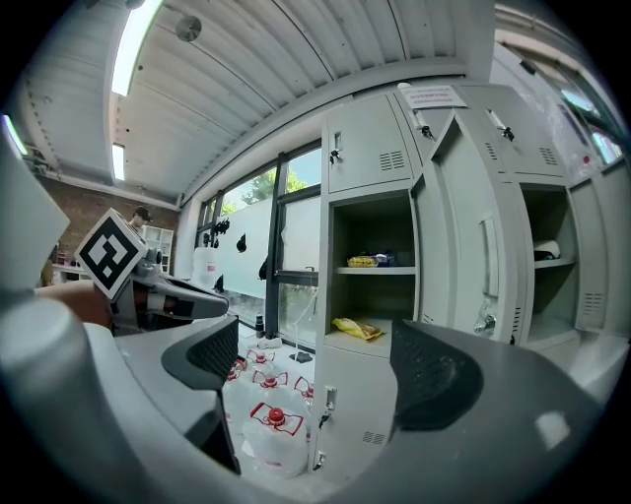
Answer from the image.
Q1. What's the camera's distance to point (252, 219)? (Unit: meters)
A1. about 1.874 meters

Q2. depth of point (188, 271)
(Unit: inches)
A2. about 107.2 inches

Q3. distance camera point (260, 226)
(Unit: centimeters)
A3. about 176.4 centimeters

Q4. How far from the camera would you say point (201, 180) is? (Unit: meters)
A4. about 2.266 meters

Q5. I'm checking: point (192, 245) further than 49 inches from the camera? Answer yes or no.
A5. yes

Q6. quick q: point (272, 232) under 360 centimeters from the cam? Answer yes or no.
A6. yes

